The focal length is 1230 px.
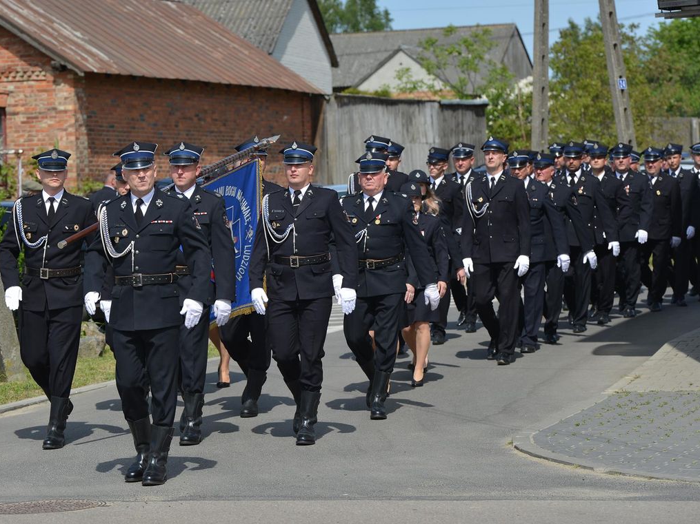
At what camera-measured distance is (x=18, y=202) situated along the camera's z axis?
9.64 metres

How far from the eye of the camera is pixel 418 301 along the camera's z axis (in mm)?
11502

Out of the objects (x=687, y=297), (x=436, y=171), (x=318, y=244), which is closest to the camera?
(x=318, y=244)

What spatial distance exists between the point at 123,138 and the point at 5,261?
1809 cm

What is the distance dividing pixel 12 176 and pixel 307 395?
17.9 metres

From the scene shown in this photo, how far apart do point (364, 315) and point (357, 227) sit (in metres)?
0.77

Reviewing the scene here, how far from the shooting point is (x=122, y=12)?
3069cm

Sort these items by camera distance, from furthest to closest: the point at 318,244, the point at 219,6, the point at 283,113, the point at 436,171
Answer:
the point at 219,6 > the point at 283,113 > the point at 436,171 > the point at 318,244

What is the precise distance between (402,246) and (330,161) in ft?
79.5

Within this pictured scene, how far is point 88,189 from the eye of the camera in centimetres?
2519

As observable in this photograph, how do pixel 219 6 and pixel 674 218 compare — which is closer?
pixel 674 218

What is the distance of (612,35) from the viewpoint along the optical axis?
82.8 ft

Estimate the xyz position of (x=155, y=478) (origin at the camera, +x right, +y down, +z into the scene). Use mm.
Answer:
(-1216, 1355, 7676)

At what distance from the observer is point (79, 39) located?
26919 mm

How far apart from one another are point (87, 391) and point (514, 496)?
614cm

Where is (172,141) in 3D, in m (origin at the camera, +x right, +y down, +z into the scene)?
(-4.23, -2.87, 29.21)

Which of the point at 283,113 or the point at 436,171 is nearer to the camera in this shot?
the point at 436,171

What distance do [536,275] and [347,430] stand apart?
4.65m

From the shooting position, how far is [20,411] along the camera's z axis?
36.9 ft

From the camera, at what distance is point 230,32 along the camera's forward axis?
112ft

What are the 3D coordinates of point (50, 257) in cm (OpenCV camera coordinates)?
(-234, -3, 956)

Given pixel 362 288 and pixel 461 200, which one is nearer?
pixel 362 288

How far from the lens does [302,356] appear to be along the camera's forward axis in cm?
919
